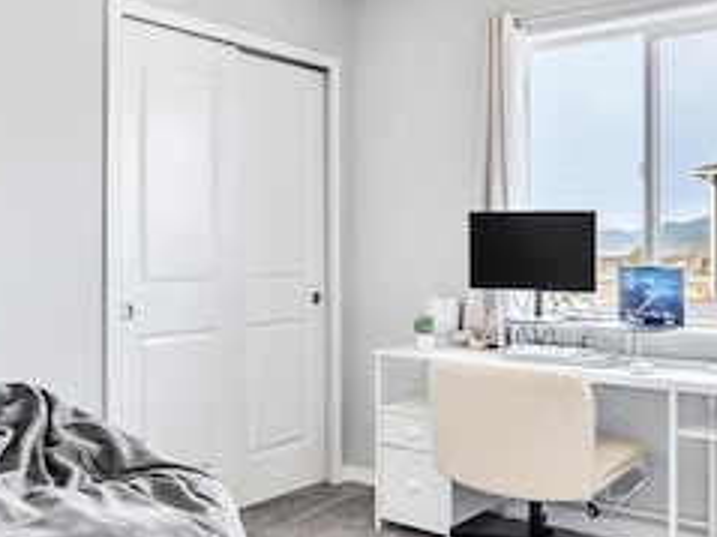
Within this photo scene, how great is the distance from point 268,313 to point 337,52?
1.36 meters

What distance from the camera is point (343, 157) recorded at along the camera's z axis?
431 centimetres

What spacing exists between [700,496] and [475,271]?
126 cm

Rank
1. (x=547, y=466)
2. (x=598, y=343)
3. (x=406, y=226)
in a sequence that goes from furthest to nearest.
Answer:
1. (x=406, y=226)
2. (x=598, y=343)
3. (x=547, y=466)

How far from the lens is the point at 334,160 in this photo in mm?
4277

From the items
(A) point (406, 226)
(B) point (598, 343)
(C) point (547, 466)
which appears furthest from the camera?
(A) point (406, 226)

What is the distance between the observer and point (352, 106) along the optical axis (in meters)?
4.32

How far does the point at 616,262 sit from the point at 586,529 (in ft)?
3.71

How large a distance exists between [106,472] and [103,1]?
1887 mm

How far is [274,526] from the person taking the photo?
145 inches

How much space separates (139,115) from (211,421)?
1339 mm

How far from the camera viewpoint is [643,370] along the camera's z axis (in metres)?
2.97

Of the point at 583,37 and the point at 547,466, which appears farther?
the point at 583,37

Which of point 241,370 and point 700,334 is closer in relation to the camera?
point 700,334

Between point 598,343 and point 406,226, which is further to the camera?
point 406,226

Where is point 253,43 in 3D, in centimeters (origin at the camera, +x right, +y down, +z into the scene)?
(-45, -102, 388)

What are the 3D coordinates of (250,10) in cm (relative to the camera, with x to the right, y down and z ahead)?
(-47, -117, 386)

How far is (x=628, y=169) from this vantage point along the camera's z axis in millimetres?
3466

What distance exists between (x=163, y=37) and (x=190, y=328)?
1.22 meters

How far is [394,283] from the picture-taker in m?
4.18

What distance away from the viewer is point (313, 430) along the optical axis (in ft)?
14.1

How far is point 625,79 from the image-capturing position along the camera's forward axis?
11.4 ft

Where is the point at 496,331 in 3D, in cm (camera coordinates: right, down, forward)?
(62, 27, 367)
